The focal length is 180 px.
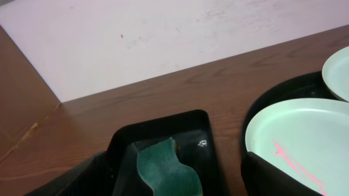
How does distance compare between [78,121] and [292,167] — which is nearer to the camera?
[292,167]

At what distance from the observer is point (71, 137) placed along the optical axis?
0.47m

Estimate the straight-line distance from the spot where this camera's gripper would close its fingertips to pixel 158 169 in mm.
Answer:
181

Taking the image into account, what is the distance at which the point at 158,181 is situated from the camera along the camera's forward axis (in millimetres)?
247

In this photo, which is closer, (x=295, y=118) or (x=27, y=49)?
(x=295, y=118)

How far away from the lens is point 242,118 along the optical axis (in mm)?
337

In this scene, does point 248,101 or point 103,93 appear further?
point 103,93

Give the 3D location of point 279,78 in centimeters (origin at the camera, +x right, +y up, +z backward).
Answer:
(23.9, 4.4, -40.4)

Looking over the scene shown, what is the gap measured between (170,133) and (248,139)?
0.15 meters

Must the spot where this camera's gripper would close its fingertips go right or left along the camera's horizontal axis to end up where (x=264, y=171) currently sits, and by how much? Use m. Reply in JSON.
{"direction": "right", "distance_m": 0.038}

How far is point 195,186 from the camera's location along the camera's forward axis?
0.22 meters

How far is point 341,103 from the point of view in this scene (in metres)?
0.27

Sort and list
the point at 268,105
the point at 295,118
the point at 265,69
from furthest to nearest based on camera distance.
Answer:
1. the point at 265,69
2. the point at 268,105
3. the point at 295,118

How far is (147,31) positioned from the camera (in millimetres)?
545

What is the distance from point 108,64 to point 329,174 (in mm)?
616

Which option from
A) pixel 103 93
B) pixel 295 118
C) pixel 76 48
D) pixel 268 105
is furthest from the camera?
pixel 103 93

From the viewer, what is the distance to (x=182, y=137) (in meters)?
0.34

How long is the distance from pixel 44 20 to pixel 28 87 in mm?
237

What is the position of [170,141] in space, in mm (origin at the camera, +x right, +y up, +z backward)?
(-9, -73, -299)

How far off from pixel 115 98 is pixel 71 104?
0.21m

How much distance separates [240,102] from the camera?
0.38 meters

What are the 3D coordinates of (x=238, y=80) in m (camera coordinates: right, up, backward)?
(0.162, 0.046, -0.453)

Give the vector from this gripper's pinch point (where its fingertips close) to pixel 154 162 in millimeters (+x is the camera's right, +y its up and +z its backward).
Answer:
(-33, -66, -176)

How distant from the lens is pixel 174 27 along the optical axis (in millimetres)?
539

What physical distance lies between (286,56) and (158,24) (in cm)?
37.4

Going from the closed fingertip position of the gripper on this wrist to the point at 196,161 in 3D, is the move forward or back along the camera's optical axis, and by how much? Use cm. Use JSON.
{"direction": "forward", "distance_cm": 19.2}

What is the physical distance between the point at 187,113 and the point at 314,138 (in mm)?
199
